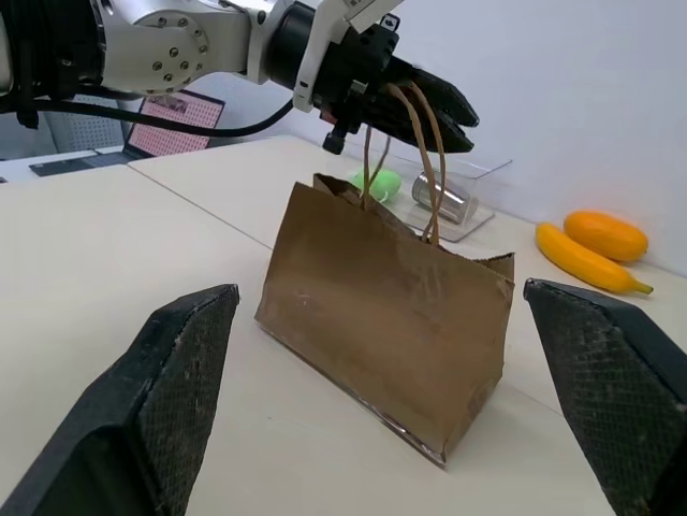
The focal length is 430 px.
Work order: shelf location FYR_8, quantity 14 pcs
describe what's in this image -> A robot arm with a black hand holds a tilted brown bag by its handles over a white table, with a yellow banana-like item, an orange fruit-like item, a green object, a metallic cylinder and a laptop behind it.
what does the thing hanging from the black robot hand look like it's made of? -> Brown paper
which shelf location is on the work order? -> FYR_8
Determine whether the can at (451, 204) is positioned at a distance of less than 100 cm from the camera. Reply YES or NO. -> YES.
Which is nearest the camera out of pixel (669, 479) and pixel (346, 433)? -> Pixel (669, 479).
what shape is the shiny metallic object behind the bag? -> Cylindrical
